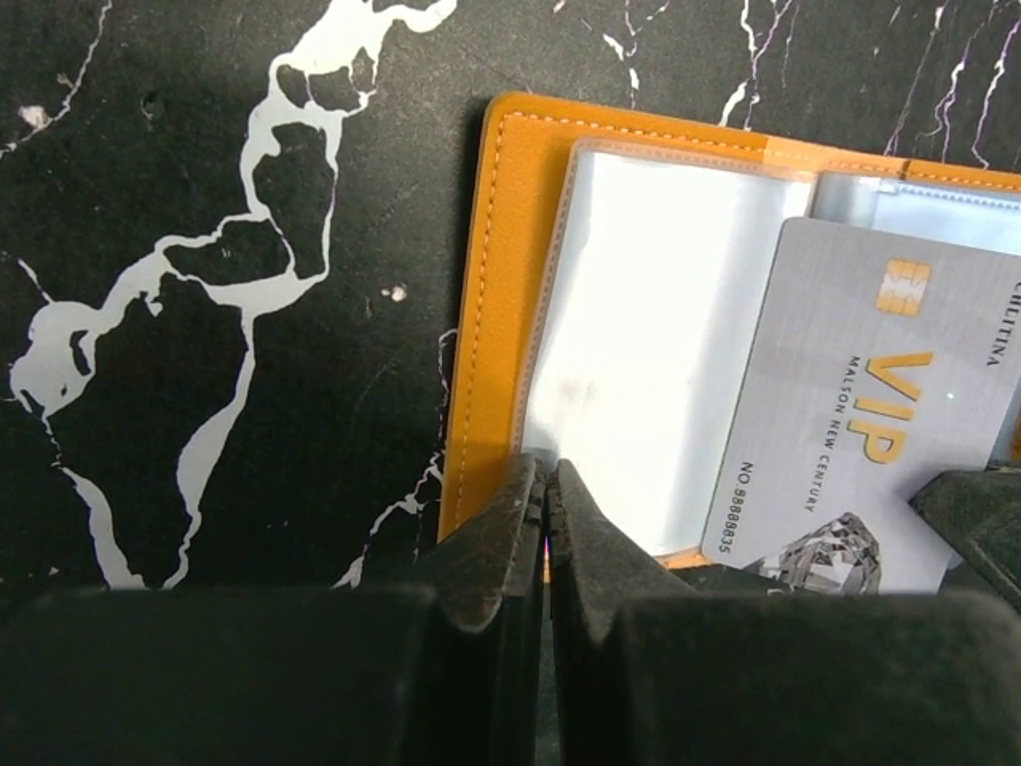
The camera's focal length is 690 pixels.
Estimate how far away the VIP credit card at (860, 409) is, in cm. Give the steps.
True span ≈ 5.4 cm
Edge pixels: (743, 379), (993, 444)
Span in the image = √((993 - 743)² + (444 - 379)²) = 258 px
Depth = focal length × true span / span in the image = 690 × 5.4 / 258 = 14.4 cm
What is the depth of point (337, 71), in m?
0.116
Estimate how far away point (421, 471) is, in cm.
14.5
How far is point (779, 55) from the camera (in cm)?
14.3
